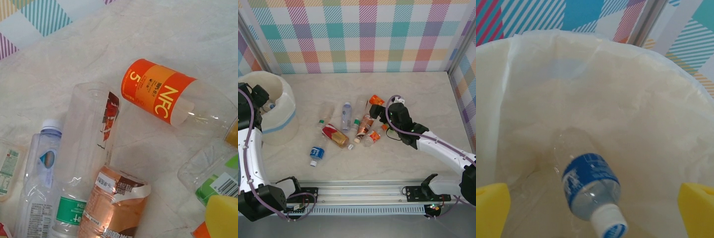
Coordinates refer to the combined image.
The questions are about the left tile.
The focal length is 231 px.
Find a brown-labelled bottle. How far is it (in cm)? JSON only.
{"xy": [109, 215], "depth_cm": 22.3}
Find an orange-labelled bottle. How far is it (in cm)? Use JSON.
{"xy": [159, 92], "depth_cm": 25.2}
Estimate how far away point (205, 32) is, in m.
0.320
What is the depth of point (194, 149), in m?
0.263
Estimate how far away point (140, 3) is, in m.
0.420
